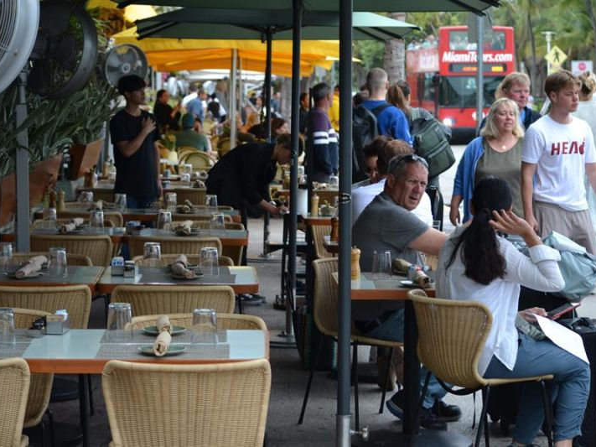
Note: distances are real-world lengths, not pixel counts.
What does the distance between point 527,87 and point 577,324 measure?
530 centimetres

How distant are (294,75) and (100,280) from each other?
13.7ft

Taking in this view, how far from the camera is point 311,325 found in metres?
10.7

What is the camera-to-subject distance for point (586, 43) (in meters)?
76.9

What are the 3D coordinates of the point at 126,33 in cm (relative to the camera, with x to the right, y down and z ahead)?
(-240, -267, 2310)

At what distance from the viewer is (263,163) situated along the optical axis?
14.8 m

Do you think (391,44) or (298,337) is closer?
(298,337)

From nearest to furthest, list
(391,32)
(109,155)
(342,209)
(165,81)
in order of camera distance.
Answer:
(342,209) → (391,32) → (109,155) → (165,81)

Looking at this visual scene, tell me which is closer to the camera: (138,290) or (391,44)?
(138,290)

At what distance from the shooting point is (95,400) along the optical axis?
33.2 feet

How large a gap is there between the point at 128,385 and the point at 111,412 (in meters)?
0.13

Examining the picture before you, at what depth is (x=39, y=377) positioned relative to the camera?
24.1ft

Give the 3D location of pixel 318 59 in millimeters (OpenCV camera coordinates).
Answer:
(339, -2645, 26668)

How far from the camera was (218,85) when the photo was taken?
71050 mm

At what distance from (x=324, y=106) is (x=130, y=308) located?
38.0ft

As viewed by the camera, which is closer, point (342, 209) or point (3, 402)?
point (3, 402)

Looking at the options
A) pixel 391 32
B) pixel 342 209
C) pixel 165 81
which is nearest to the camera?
pixel 342 209

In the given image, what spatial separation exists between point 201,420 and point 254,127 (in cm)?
2185

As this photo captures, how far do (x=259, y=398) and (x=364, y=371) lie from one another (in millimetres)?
5218

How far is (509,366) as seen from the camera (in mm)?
7900

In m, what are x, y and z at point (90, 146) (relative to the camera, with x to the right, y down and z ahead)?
(-2.73, -1.01, 21.58)

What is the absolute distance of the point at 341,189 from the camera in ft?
24.8

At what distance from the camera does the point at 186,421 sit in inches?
239
